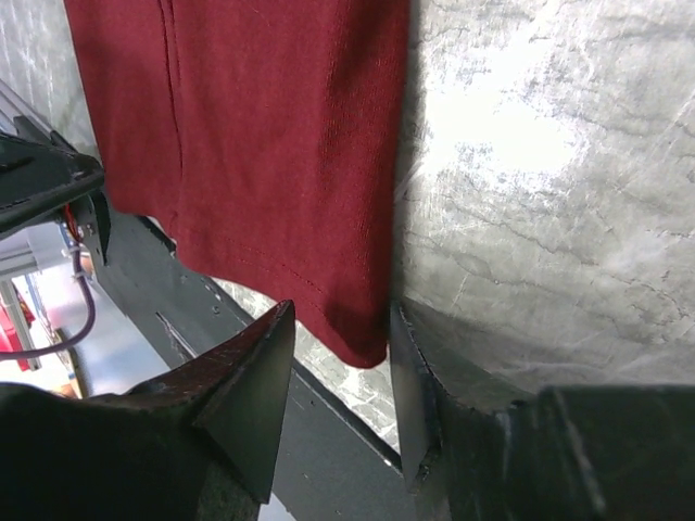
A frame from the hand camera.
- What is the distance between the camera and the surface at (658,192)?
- 8.7 cm
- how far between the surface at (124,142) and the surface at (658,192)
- 25.9 cm
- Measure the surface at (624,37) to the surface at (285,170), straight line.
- 11.0 cm
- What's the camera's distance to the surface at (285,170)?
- 15.8 cm
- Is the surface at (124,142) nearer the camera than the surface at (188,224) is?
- no
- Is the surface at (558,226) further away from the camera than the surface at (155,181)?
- no
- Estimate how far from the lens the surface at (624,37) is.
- 8.3 cm
